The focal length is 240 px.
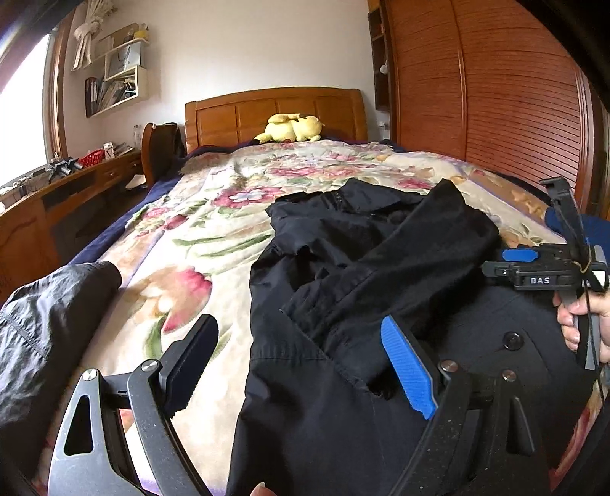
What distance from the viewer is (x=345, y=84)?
157.7 centimetres

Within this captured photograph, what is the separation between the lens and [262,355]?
190 mm

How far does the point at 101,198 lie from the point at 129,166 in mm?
381

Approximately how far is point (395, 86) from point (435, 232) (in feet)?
5.24

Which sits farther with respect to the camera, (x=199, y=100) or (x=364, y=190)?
(x=199, y=100)

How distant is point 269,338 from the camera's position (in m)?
0.20

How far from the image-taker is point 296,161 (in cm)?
111.7

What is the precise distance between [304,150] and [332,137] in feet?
1.12

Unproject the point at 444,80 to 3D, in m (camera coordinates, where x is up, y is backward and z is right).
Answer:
(0.969, -0.837, 0.802)

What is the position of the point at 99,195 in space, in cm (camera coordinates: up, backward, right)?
(37.5, -103.2, -122.8)

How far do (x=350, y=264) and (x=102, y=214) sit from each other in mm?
1408

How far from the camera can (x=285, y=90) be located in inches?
59.06

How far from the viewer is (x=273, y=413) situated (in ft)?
0.48

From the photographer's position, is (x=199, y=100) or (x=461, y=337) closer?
(x=461, y=337)

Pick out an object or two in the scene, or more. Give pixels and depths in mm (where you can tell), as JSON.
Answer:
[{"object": "yellow plush toy", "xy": [292, 128], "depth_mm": 1408}, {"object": "floral bedspread", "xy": [198, 237], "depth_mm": 439}, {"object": "wardrobe", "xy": [488, 95]}, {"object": "wooden headboard", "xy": [275, 111], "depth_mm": 1543}]

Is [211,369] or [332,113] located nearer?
[211,369]

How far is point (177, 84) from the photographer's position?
52.56 inches

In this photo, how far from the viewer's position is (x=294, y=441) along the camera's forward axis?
127 mm
